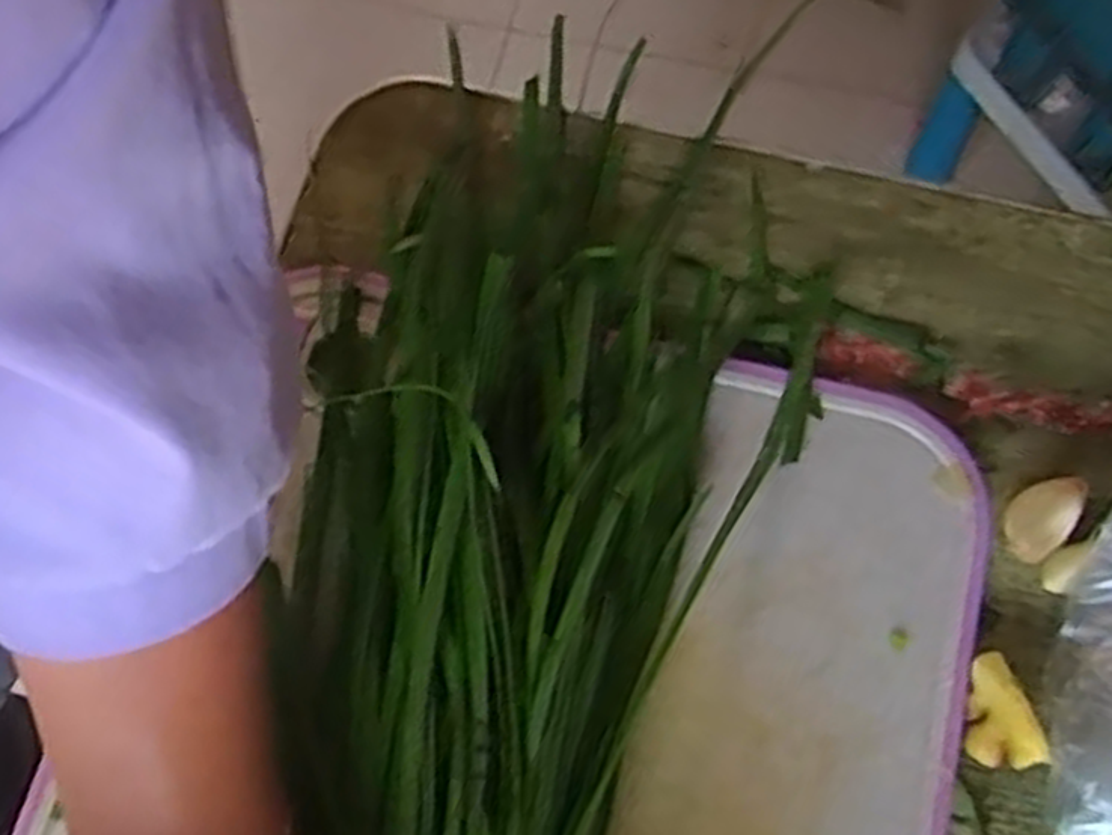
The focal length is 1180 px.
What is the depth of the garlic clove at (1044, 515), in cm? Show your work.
Endpoints: (1005, 548), (1085, 482)
True size ≈ 3.4 cm
Size in the image = √((1085 - 1005)² + (548 - 482)²) = 104 px
Distance from the camera = focal length × true size / size in the image = 1180 × 3.4 / 104 = 38.6 cm
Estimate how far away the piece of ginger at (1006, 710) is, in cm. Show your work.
Endpoints: (997, 651), (997, 768)
True size ≈ 3.6 cm
Size in the image = 768 - 651 = 117 px
Distance from the camera = focal length × true size / size in the image = 1180 × 3.6 / 117 = 36.3 cm
